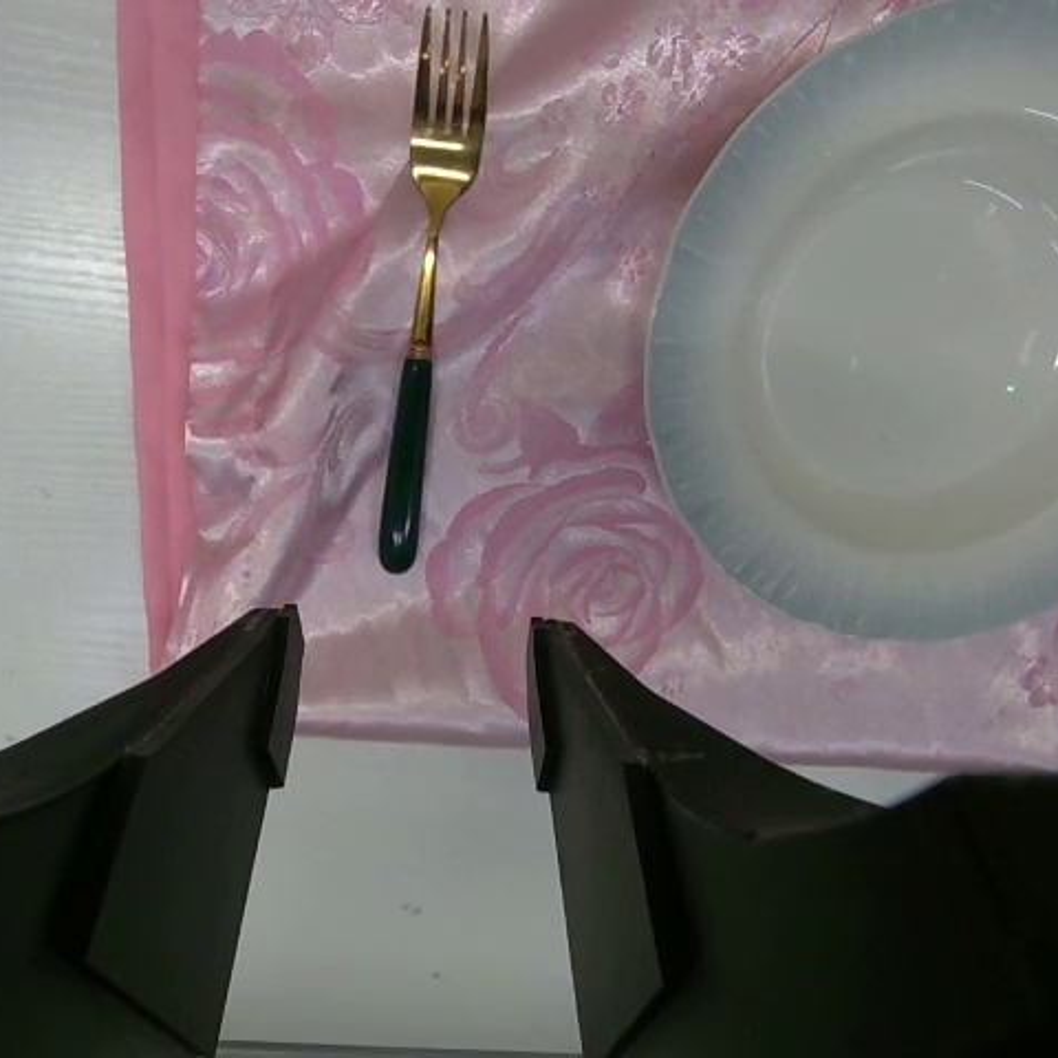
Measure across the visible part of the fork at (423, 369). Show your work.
Actual size ≈ 18.0 cm
Edges: (403, 568), (455, 53)
Size in the image = √((455 − 403)² + (568 − 53)²) = 518 px
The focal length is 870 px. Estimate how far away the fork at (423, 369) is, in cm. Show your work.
Distance from the camera = focal length × actual size ÷ size in the image = 870 × 18.0 ÷ 518 = 30.2 cm
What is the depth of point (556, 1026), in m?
0.417
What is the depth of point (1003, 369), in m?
0.315
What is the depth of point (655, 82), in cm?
27.6
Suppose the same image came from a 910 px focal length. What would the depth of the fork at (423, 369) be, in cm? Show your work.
Distance from the camera = focal length × actual size ÷ size in the image = 910 × 18.0 ÷ 518 = 31.6 cm
